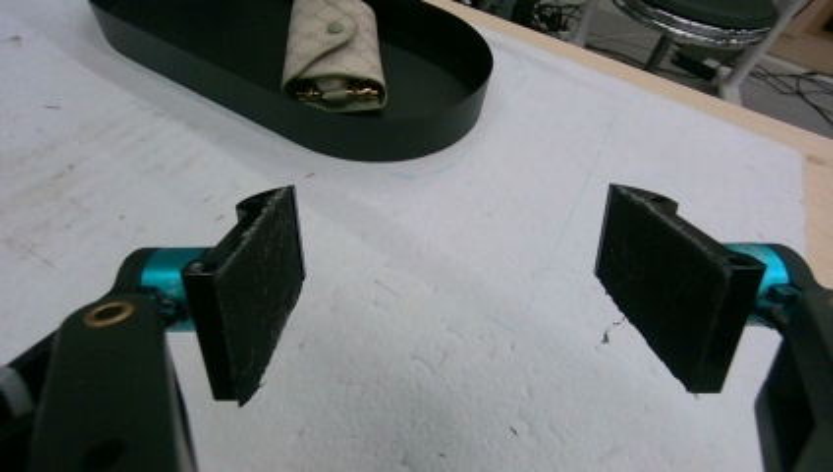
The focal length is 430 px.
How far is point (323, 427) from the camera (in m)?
0.153
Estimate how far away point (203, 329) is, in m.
0.072
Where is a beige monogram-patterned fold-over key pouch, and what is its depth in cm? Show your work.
Position in the image: (334, 79)
Edges: (285, 56), (378, 56)
Size in pixels = 378 − 285 = 93 px
Physical size ≈ 5.6 cm
Depth = focal length × physical size / size in pixels = 430 × 5.6 / 93 = 25.9 cm
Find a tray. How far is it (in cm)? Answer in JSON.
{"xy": [209, 42], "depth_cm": 30.3}
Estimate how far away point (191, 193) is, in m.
0.214
